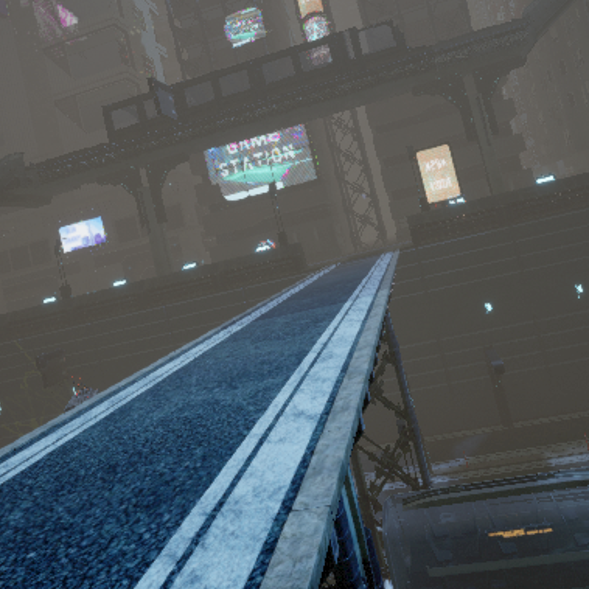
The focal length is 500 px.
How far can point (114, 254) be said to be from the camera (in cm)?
5359

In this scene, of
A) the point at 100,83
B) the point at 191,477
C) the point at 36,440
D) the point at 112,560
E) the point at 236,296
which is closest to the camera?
the point at 112,560

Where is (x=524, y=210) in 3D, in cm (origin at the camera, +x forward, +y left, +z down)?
(3032, -1455, -537)

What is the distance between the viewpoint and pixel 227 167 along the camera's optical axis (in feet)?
146

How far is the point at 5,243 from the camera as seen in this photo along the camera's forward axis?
56265mm

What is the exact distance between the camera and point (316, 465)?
416 centimetres

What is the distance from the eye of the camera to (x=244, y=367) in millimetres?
8493

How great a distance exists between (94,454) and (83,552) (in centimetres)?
227

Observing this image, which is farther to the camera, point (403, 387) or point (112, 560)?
point (403, 387)

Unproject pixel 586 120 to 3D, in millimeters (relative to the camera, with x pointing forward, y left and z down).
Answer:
(40647, -25653, -15257)

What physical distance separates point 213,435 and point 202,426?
17.9 inches

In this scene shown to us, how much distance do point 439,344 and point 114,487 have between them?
29695 millimetres

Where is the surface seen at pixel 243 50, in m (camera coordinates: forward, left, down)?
(43.78, 4.80, -22.89)

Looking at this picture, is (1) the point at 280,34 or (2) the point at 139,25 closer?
(1) the point at 280,34

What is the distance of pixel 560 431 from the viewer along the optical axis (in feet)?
97.0

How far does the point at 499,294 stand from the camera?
1231 inches

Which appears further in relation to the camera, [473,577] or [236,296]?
[236,296]

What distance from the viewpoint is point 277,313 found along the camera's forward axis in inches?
575

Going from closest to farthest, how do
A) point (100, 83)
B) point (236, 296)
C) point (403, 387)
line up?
point (403, 387) < point (236, 296) < point (100, 83)

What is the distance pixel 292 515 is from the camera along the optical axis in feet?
11.6

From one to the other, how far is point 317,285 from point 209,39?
3531cm

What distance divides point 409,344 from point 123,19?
153ft

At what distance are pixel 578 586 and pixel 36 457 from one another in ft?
57.5
